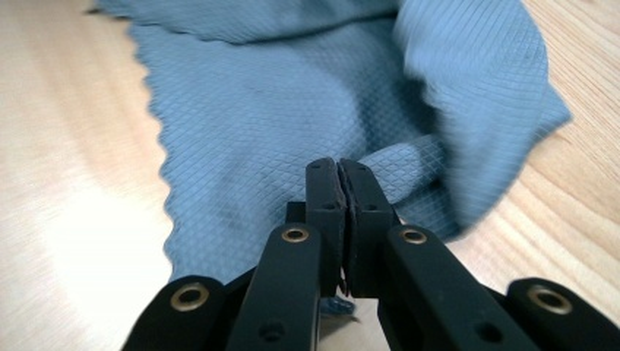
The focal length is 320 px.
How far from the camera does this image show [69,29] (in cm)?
13.5

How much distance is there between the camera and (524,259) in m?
0.117

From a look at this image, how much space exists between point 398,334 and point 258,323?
0.113 feet

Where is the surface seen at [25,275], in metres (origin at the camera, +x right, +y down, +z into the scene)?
(-0.088, 0.031, 0.097)

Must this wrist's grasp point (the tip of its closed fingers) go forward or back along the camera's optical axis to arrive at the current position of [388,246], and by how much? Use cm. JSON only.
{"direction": "back", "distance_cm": 4.3}

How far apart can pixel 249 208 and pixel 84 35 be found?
112mm

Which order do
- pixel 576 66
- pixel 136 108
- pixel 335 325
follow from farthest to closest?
pixel 576 66
pixel 136 108
pixel 335 325

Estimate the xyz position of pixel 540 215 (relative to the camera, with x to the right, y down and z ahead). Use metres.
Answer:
(0.092, 0.016, 0.126)

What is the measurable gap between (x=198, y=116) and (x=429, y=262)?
83mm

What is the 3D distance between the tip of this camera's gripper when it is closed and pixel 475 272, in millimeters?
58

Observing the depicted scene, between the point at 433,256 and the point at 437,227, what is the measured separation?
0.040 metres

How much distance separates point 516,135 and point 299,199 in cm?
7.0

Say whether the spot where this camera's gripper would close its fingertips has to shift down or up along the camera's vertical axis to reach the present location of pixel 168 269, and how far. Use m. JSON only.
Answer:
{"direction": "down", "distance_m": 0.024}

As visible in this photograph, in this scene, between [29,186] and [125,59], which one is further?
[125,59]

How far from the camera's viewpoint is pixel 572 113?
14.9 cm

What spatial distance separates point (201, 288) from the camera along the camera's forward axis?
0.060 meters

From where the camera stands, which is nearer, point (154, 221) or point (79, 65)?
point (154, 221)

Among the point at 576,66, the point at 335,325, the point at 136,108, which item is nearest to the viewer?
the point at 335,325

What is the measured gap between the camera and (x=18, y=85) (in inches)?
4.81

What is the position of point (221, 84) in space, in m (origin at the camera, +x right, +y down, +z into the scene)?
(-0.032, -0.033, 0.115)

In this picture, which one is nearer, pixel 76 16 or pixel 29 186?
pixel 29 186

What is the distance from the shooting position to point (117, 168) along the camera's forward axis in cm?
11.4

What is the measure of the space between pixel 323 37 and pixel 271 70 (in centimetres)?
3.2

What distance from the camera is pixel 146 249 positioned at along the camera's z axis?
4.10 inches

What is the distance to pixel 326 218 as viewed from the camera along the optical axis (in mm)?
76

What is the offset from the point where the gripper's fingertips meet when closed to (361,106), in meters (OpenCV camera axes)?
(0.011, -0.032, 0.006)

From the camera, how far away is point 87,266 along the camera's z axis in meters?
0.100
